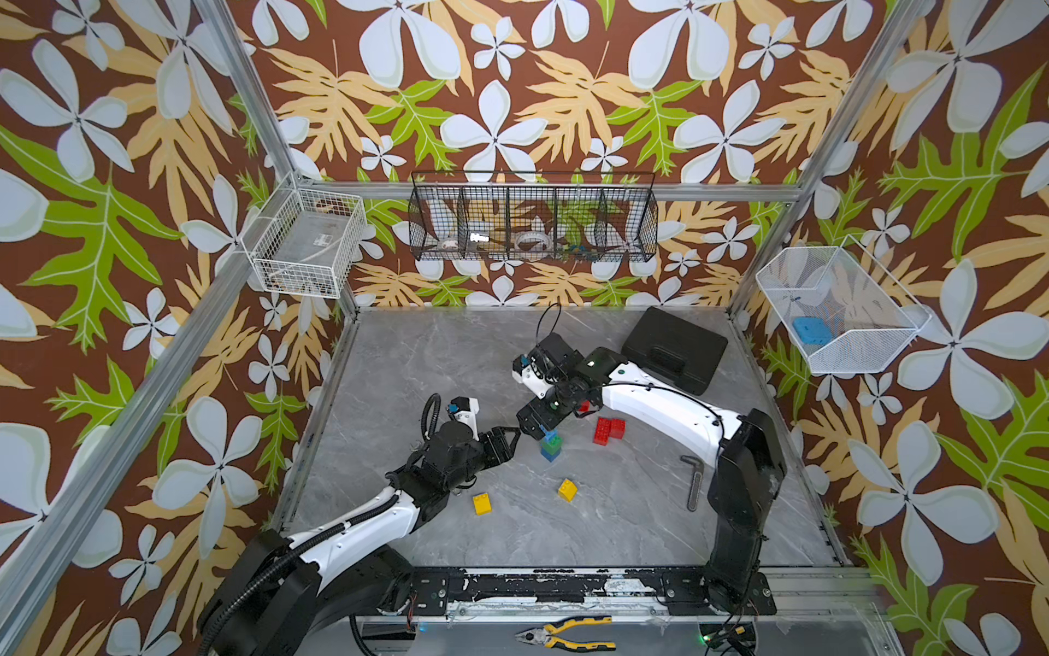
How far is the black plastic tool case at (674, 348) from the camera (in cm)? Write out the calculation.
Real size: about 23.4 cm
Endpoints: (633, 327), (715, 368)
Size in pixels = sqrt((715 - 633)^2 + (368 - 327)^2) = 92 px
Focal length: about 400 px
Distance from the camera = focal length * real size / size in pixels = 400 * 23.4 / 92 = 101.7 cm
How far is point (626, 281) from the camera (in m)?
1.20
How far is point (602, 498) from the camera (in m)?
0.88
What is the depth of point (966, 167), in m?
0.60
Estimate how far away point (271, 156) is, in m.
0.86
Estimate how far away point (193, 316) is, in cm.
64.7
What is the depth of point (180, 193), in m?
0.64
